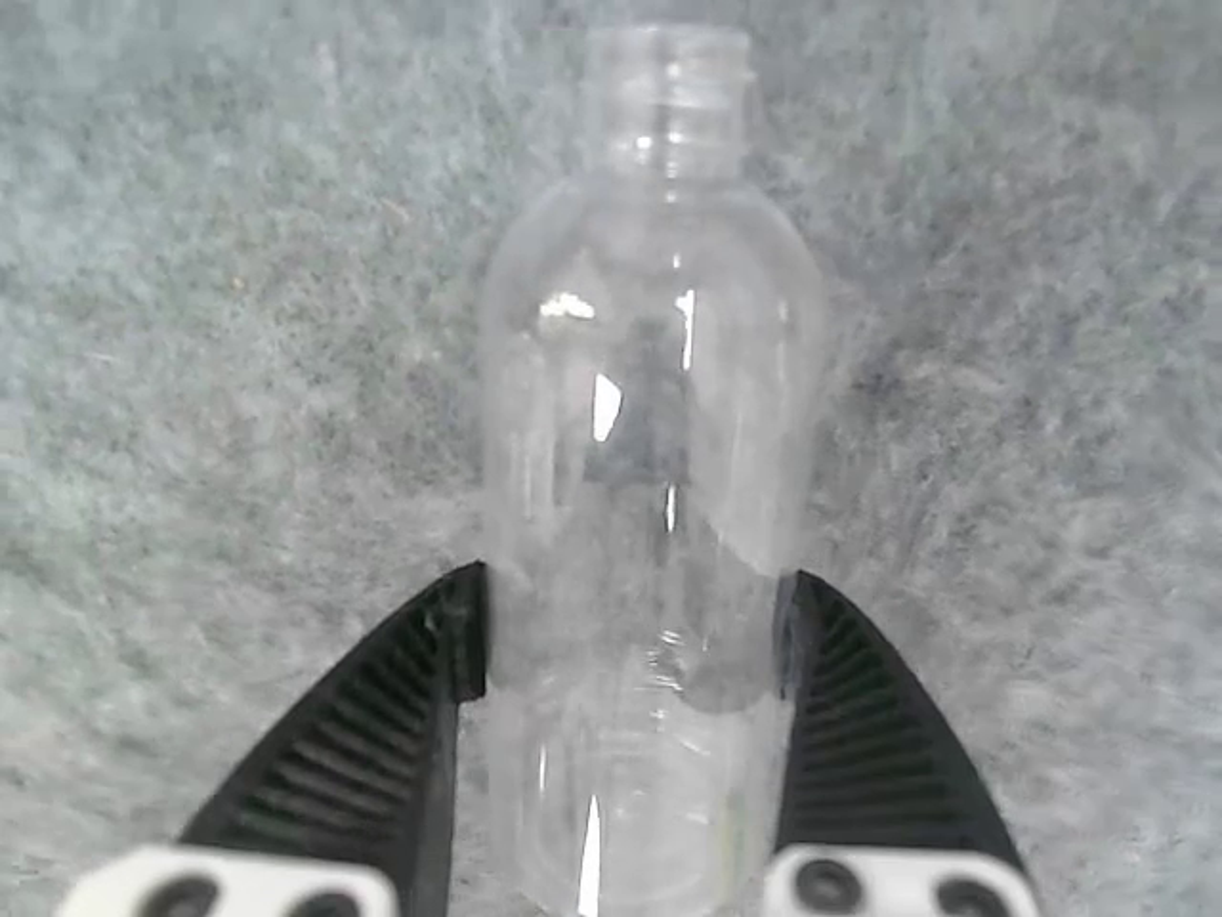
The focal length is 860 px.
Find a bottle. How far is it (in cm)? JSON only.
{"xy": [652, 316], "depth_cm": 11.3}
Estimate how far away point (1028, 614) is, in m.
0.142
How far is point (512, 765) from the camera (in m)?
0.142
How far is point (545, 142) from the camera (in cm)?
11.3
